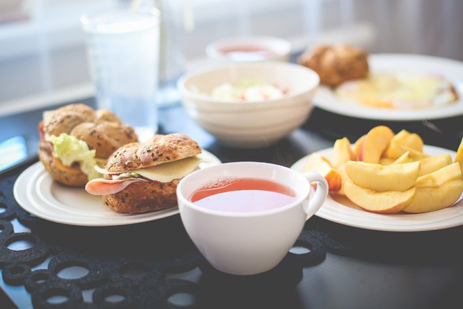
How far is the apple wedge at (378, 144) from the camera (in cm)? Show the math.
Opposite edges: (384, 125), (364, 162)
True span ≈ 3.8 cm
Span in pixels = sqrt((384 - 364)^2 + (162 - 125)^2) = 42 px
Focal length ≈ 740 px
Distance from the camera = focal length * true span / span in pixels = 740 * 3.8 / 42 = 67.0 cm
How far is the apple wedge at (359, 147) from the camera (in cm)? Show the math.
Opposite edges: (363, 135), (358, 161)
True span ≈ 2.4 cm
Span in pixels = sqrt((363 - 358)^2 + (161 - 135)^2) = 26 px
Distance from the camera = focal length * true span / span in pixels = 740 * 2.4 / 26 = 68.3 cm
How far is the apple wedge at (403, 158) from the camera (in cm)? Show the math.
Opposite edges: (391, 163), (412, 159)
True span ≈ 1.8 cm
Span in pixels = sqrt((412 - 391)^2 + (163 - 159)^2) = 21 px
Distance from the camera = focal length * true span / span in pixels = 740 * 1.8 / 21 = 63.4 cm
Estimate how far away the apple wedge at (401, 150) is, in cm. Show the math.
Opposite edges: (384, 154), (426, 154)
True span ≈ 3.8 cm
Span in pixels = 426 - 384 = 42 px
Distance from the camera = focal length * true span / span in pixels = 740 * 3.8 / 42 = 67.0 cm
